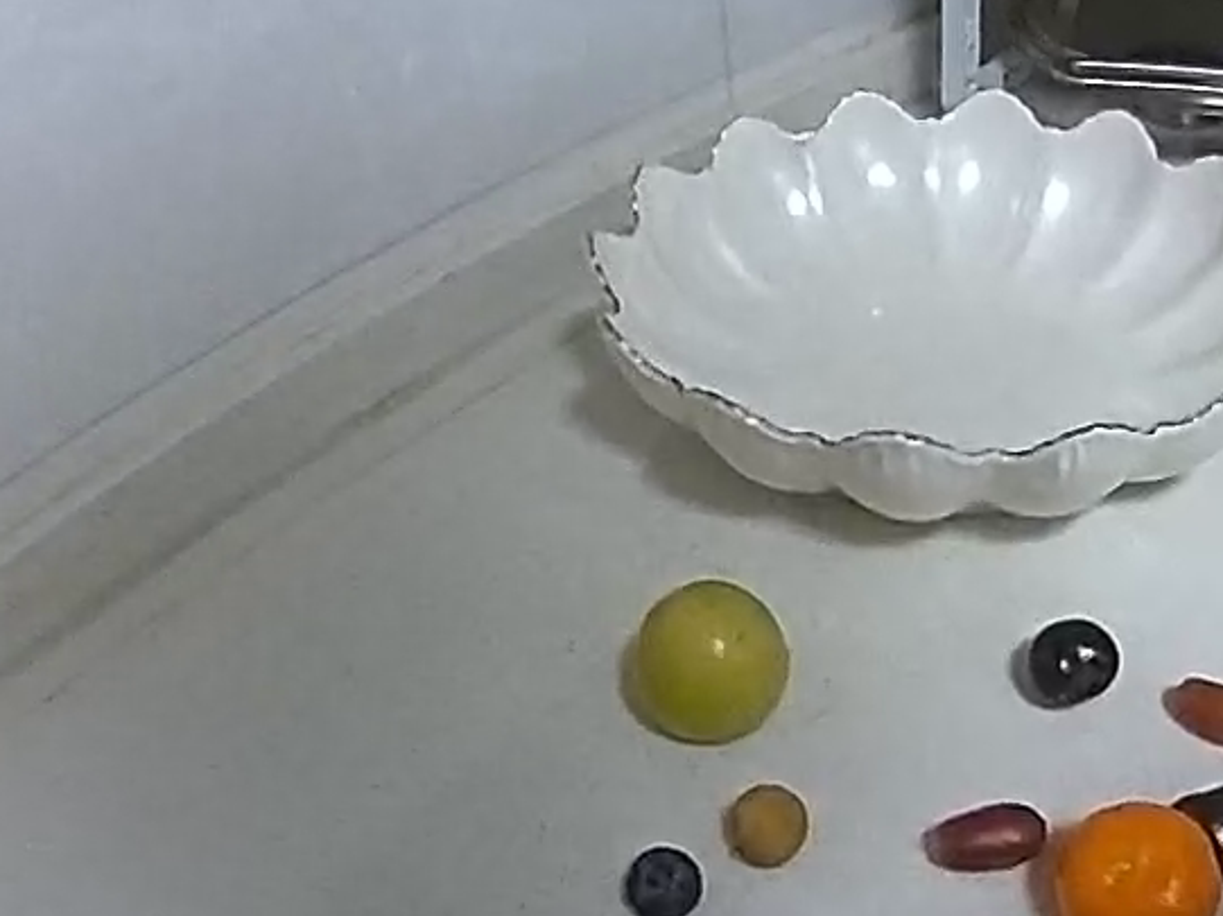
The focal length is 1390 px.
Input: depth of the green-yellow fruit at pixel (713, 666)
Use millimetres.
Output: Roughly 411 mm.
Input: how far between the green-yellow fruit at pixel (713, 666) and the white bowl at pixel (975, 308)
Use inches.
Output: Around 10.2 in, point to point.
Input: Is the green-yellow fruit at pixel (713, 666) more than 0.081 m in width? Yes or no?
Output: No
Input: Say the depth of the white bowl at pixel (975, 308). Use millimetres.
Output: Close to 591 mm.
